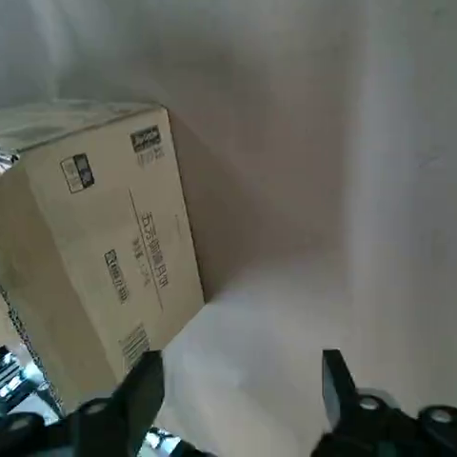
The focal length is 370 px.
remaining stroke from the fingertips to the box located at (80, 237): 0.241 m
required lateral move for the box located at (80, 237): left
